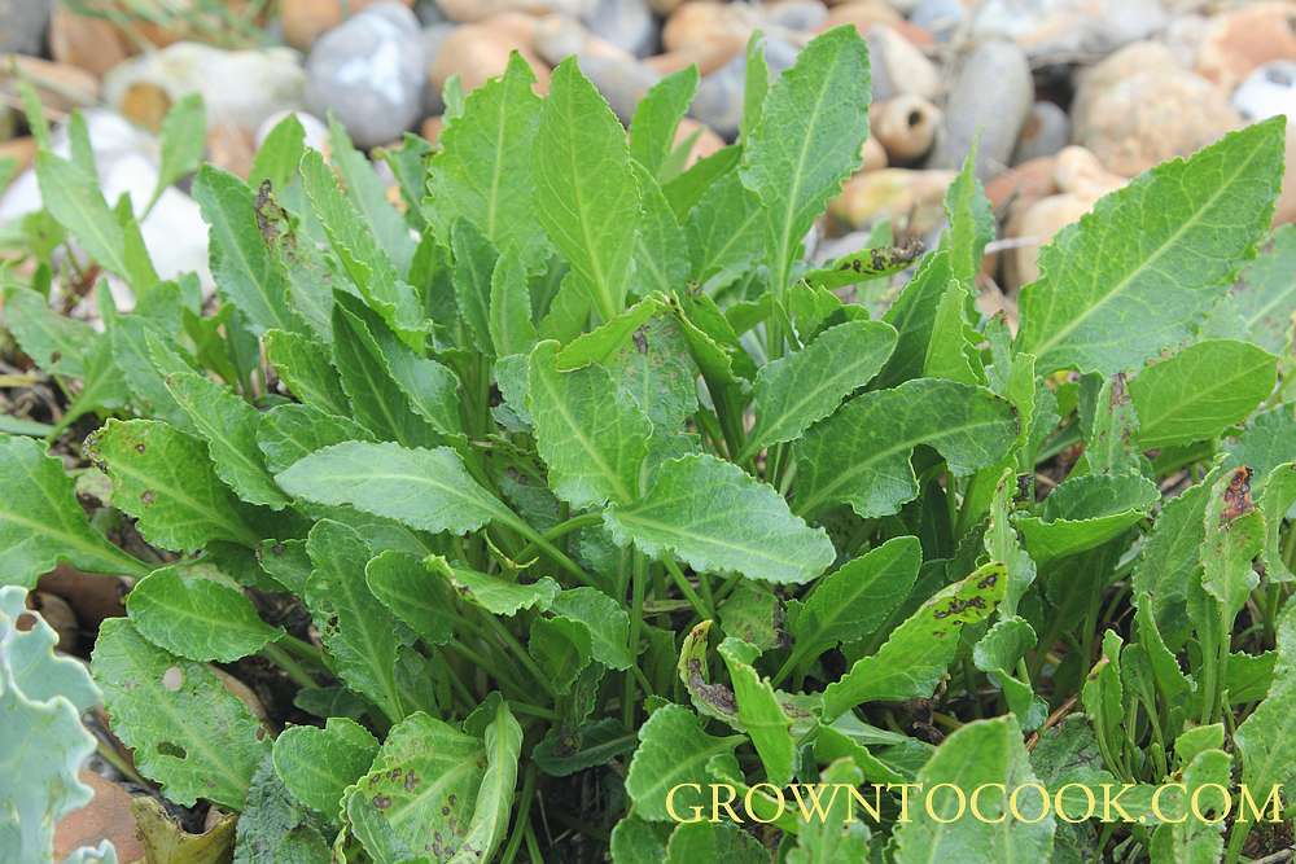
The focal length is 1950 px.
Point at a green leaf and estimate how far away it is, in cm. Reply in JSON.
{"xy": [808, 140], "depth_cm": 45.0}
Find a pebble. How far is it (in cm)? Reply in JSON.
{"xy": [210, 78], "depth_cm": 77.9}
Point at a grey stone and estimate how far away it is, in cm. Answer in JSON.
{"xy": [985, 109], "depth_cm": 73.8}
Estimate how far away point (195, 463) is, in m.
0.441
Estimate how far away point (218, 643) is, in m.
0.434
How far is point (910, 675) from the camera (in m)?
0.411
